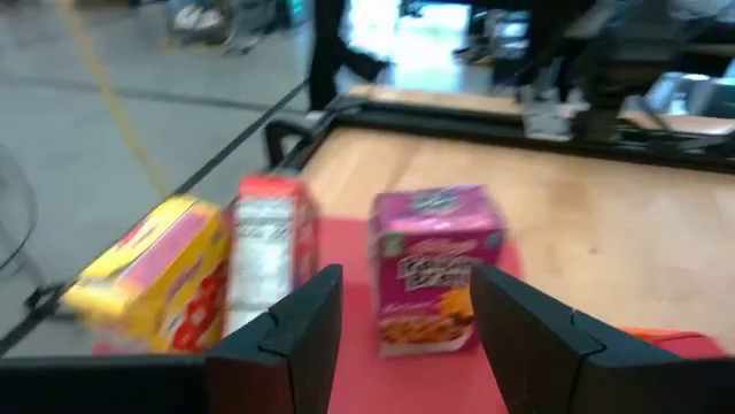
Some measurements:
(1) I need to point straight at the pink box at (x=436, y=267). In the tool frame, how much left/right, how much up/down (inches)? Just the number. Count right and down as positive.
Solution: (1.1, 2.0)
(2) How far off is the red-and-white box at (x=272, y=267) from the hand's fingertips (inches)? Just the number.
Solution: 4.9
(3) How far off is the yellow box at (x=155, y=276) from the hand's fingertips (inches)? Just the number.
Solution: 5.3
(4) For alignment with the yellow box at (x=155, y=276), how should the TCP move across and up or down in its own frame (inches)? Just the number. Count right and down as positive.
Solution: (-4.5, 1.4)
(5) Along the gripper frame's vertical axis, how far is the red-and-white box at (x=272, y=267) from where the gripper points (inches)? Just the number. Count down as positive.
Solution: 1.9
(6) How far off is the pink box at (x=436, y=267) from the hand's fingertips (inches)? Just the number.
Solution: 4.5
